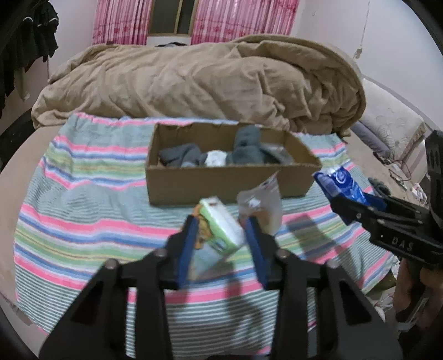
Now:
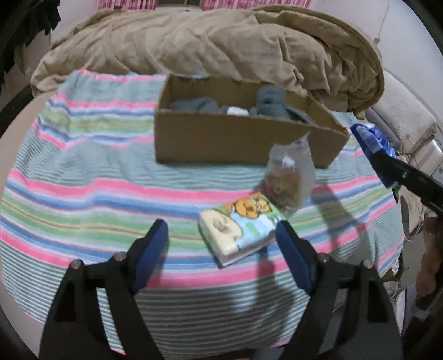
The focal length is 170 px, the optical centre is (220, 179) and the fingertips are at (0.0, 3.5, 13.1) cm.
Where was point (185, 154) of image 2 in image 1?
[172, 198]
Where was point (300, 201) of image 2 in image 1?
[271, 231]
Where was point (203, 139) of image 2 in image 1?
[186, 186]
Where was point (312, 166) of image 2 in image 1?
[280, 202]
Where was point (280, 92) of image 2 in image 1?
[255, 133]
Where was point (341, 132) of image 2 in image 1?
[313, 164]
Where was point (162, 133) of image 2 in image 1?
[152, 183]
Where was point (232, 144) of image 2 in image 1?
[210, 189]
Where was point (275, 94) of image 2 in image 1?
[250, 135]
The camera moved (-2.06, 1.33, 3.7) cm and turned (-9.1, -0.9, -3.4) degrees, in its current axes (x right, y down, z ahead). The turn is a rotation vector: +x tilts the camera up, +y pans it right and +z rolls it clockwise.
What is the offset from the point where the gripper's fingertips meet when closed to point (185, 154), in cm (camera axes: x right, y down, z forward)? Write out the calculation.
In image 1: (172, 198)
Lens distortion: too large to triangulate
Depth by eye ~ 17.4 cm
Right of the camera = (x - centre x) * depth / focal length = (185 - 220) * 17.4 / 170 = -3.6 cm
Down from the camera = (y - centre y) * depth / focal length = (154 - 179) * 17.4 / 170 = -2.6 cm
From the fingertips = (right, down, depth) - fingertips = (-3.6, -2.6, 17.4) - (0.0, 3.5, 13.1) = (-3.6, -6.1, 4.3) cm
Would the fingertips close on that exact spot? no
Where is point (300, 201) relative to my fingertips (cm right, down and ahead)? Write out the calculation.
In image 1: (271, 231)
Lens distortion: too large to triangulate
Depth by eye ~ 16.1 cm
Right of the camera ~ 8.2 cm
Down from the camera ~ 2.3 cm
From the fingertips = (right, down, depth) - fingertips = (8.2, 2.3, 16.1) - (0.0, 3.5, 13.1) = (8.2, -1.2, 3.0) cm
Would the fingertips close on that exact spot? no
